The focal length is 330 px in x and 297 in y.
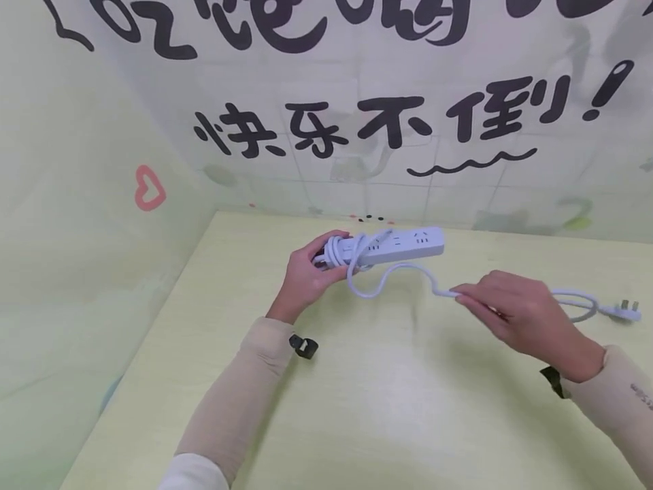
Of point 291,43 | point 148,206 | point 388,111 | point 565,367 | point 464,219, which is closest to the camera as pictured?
point 565,367

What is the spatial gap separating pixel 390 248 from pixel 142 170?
0.420 meters

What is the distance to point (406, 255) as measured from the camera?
1.529ft

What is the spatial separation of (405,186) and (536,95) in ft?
0.832

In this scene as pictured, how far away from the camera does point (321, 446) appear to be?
19.57 inches

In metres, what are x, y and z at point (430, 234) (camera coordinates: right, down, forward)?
(0.153, -0.017, 0.464)

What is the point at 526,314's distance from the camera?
30.2 centimetres

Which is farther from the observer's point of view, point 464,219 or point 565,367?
point 464,219

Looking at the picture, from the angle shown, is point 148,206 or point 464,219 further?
point 464,219

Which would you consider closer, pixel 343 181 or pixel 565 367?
pixel 565 367

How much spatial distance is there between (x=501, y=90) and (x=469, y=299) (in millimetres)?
301

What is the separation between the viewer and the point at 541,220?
0.600 m

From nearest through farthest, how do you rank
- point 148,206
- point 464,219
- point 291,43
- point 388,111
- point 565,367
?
point 565,367
point 291,43
point 388,111
point 148,206
point 464,219

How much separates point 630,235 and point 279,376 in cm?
69.4

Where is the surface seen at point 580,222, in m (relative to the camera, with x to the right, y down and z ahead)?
(0.493, -0.049, 0.587)

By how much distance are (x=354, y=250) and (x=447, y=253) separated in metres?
0.278

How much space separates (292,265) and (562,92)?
450 millimetres

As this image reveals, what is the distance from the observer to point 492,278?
0.351 metres

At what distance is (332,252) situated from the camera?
0.475 meters

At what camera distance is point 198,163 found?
64.6 cm

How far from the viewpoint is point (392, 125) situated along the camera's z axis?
0.482 meters

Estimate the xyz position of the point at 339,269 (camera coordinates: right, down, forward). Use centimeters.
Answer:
(1.9, 3.8, 46.0)

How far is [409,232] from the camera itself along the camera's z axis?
47.7cm
